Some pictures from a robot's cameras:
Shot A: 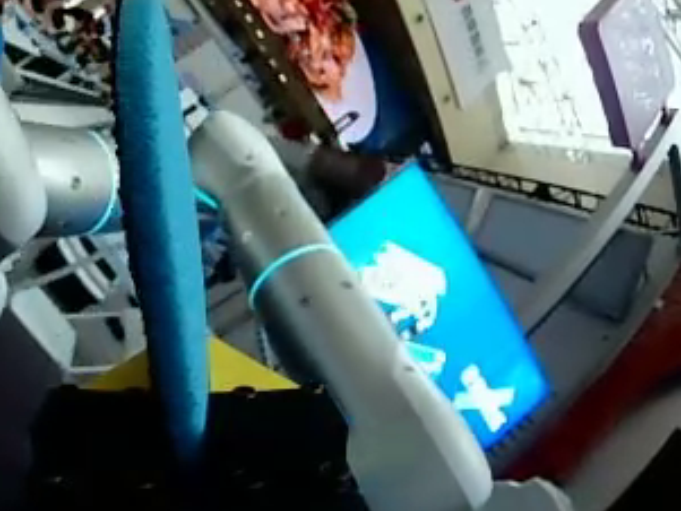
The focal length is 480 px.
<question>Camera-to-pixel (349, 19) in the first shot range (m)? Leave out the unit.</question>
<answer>5.6</answer>
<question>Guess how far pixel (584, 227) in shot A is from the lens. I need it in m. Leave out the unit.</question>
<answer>2.1</answer>
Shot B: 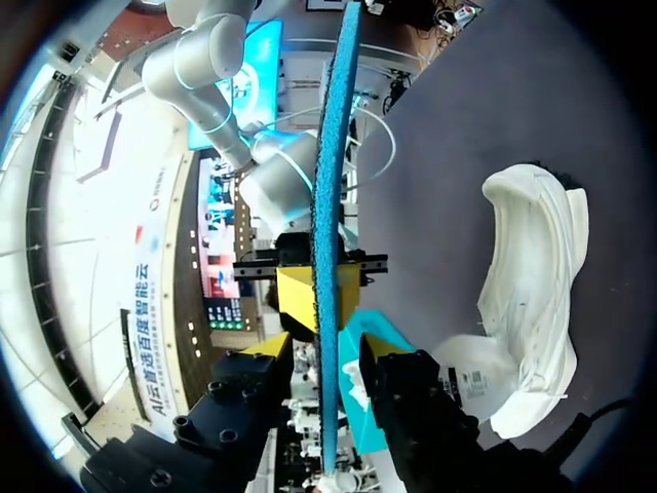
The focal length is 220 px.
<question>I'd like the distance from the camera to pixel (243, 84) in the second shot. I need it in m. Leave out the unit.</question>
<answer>1.1</answer>
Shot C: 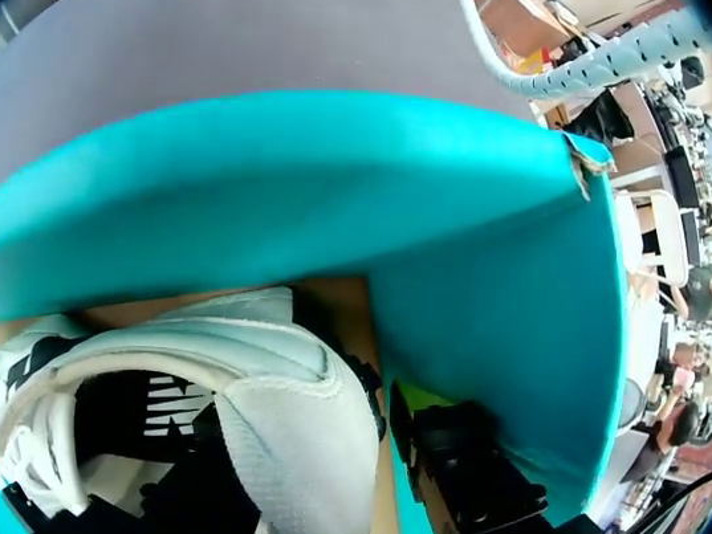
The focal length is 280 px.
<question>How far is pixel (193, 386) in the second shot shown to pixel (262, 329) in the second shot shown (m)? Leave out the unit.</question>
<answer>3.2</answer>
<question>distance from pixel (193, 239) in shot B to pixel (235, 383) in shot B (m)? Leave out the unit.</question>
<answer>7.0</answer>
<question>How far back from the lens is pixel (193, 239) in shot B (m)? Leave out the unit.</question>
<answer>5.8</answer>
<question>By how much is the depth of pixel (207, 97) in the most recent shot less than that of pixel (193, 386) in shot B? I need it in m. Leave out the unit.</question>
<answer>4.6</answer>
